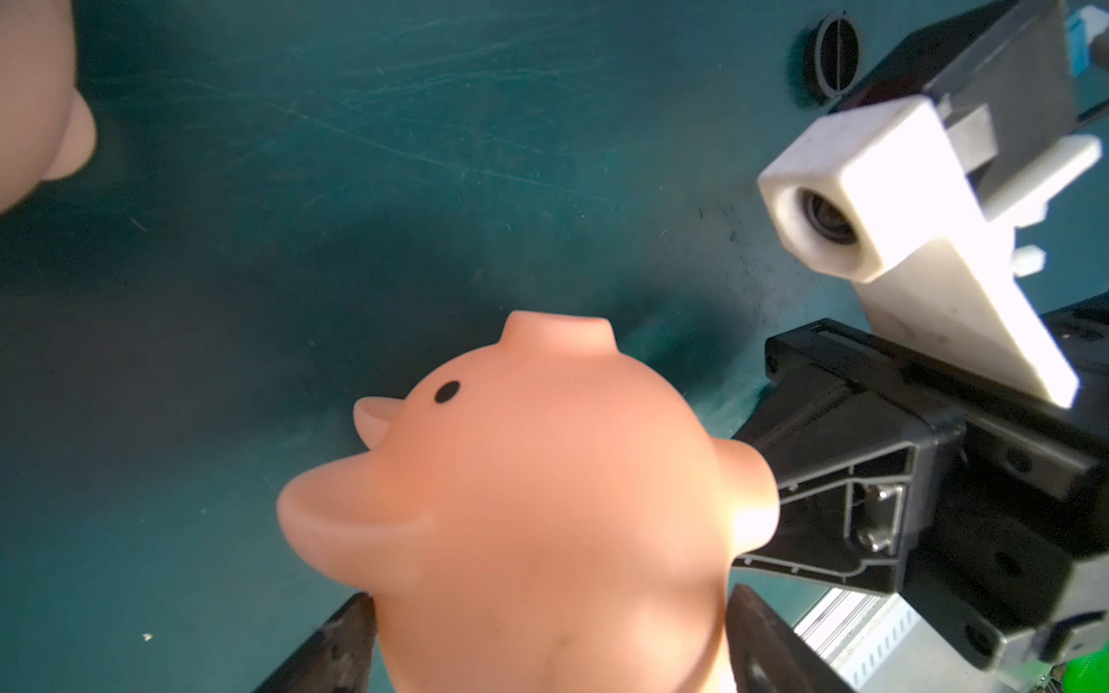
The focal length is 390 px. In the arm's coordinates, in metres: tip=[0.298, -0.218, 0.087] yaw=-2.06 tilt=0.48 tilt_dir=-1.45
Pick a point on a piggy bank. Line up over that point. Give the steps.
Piggy bank: at (540, 518)
Spot straight below the gripper: (549, 579)
Error right in the image: about -0.007 m
Error up in the image: about 0.024 m
Image right, in the arm's axes = (cos(yaw), sin(yaw)) = (cos(-2.06), sin(-2.06)) = (-0.470, -0.883)
Image up, in the arm's axes = (-sin(yaw), cos(yaw)) = (0.883, -0.470)
Move = error right * image right + error up * image up = -0.007 * (-0.470, -0.883) + 0.024 * (0.883, -0.470) = (0.024, -0.005) m
New position = tip + move = (0.298, -0.218) + (0.024, -0.005) = (0.322, -0.223) m
Distance to move = sqrt(0.024^2 + (-0.005)^2) = 0.025 m
Lined up to begin with (within 0.02 m)? 0.025 >= 0.02, so no
